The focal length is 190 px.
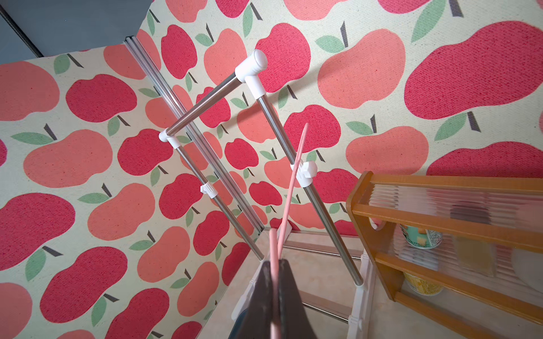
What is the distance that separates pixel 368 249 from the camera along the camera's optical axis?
15.64 inches

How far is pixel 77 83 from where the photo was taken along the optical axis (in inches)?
22.82

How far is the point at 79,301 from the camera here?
52.5 centimetres

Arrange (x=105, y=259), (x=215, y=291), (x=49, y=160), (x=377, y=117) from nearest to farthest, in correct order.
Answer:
(x=377, y=117) < (x=49, y=160) < (x=105, y=259) < (x=215, y=291)

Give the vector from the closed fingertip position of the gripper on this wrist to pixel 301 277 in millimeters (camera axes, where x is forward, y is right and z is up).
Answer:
(552, 98, -313)

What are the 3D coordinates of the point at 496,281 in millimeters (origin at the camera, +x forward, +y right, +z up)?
(293, 345, -170)

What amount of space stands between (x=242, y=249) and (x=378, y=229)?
688 mm

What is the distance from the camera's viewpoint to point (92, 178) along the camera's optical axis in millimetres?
577

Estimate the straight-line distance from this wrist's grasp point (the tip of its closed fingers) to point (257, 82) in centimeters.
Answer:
28.1

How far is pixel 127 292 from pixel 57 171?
1.291 feet

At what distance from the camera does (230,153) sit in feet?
2.670

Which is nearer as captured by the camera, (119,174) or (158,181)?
(119,174)

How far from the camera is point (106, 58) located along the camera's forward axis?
64.0cm

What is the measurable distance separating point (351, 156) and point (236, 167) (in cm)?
49.4

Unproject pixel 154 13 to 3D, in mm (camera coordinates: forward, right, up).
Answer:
(614, -385, 456)

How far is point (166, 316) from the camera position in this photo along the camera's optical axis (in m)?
0.670

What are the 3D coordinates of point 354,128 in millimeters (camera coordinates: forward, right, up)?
(496, 214, 87)

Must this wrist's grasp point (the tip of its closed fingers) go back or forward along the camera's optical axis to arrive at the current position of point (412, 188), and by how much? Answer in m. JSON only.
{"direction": "forward", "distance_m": 0.244}

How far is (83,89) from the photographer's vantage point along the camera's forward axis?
58.7 cm

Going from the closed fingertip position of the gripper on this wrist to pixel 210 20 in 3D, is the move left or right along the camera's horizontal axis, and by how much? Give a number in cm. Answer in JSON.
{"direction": "left", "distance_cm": 18.0}

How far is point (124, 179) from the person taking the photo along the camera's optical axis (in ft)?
2.075

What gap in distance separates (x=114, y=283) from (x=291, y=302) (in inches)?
30.50

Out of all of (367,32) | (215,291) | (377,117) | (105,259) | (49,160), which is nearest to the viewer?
(367,32)

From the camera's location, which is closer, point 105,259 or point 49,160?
point 49,160

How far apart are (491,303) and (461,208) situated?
0.465 feet

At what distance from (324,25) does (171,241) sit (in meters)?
0.799

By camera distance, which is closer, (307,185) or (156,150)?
(307,185)
